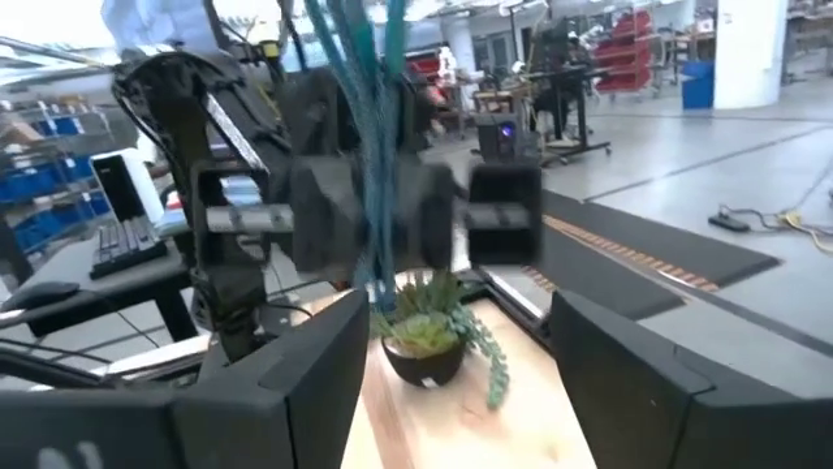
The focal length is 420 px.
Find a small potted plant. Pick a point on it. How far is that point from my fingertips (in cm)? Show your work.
Where the fingertips would meet: pixel (463, 308), depth ≈ 10.9 cm
Small potted plant: pixel (432, 330), depth ≈ 47.9 cm
Ahead = object depth - fingertip depth = 47.9 - 10.9 = 37.0 cm
Right of the fingertips ≈ 0.1 cm
Down from the fingertips ≈ 8.8 cm
Straight-line distance = √(ahead² + right² + down²) = √(37.0² + 0.1² + 8.8²) = 38.0 cm
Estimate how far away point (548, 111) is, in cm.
482.6
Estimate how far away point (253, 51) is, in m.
1.257
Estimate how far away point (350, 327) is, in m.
0.084
